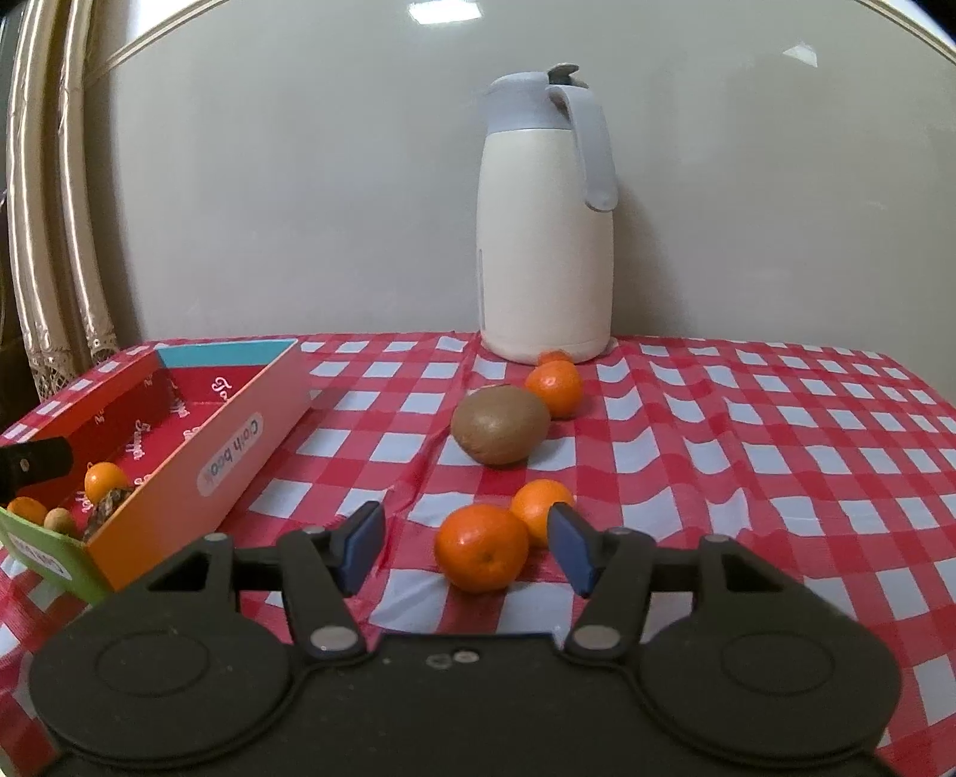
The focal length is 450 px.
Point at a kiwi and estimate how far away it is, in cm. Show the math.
Pixel: (499, 424)
Opposite edges: (468, 454), (530, 392)
Size in pixels = sqrt((530 - 468)^2 + (454 - 392)^2) = 88 px
Real size ≈ 5.3 cm
Depth = focal length * real size / size in pixels = 450 * 5.3 / 88 = 27.1 cm
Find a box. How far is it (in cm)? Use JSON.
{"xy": [184, 389], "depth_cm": 36.4}
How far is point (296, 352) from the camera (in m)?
0.321
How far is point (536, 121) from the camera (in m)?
0.309
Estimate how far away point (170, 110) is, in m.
0.457
